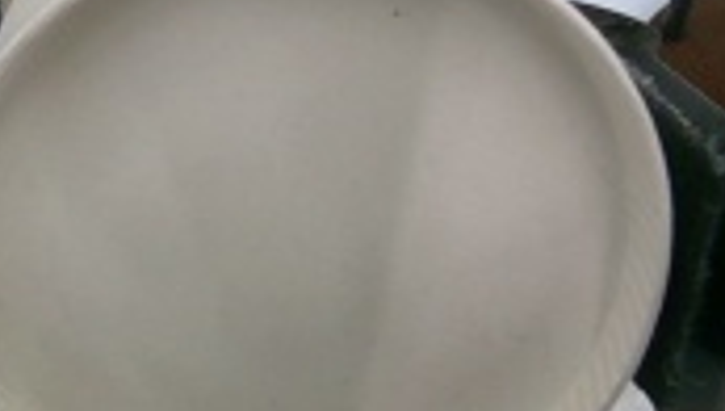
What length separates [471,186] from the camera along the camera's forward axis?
2.96 inches

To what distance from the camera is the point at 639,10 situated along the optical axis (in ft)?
1.114

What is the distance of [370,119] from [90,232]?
0.024 m

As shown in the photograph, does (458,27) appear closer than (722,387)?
Yes

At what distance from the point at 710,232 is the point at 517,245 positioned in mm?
16

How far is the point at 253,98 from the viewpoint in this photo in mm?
68

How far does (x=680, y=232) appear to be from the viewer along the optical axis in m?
0.086

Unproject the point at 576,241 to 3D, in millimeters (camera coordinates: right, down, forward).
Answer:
(17, 3, 80)

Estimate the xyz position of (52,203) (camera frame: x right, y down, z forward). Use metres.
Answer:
(-0.025, 0.000, 0.070)

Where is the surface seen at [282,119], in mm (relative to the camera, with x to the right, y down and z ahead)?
(-6, -7, 69)

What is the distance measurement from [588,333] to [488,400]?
1.0cm

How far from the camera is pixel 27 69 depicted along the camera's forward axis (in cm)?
6.4

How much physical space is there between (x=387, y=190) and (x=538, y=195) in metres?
0.012

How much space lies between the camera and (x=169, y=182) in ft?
0.231

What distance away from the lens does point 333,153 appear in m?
0.071

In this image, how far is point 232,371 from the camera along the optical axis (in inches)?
3.10

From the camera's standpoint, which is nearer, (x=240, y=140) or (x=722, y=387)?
(x=240, y=140)

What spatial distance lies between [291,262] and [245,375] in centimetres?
1.2

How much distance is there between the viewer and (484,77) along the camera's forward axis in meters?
0.071

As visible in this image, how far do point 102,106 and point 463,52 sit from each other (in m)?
0.027
